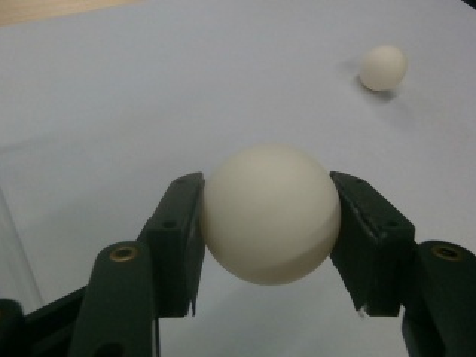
### In a depth map coloured red for near and blue for far, would the small cream-white smooth ball at <384, 63> be redder than the white ball at <271, 203>?
(A) yes
(B) no
(B)

### If a divider is placed between the small cream-white smooth ball at <384, 63> and the white ball at <271, 203>, on which side of it in the image does the small cream-white smooth ball at <384, 63> end up, left or right?
(A) right
(B) left
(A)

### For a vector drawn from the small cream-white smooth ball at <384, 63> to the white ball at <271, 203> in image coordinates, does its horizontal component point left or right?
(A) right
(B) left
(B)

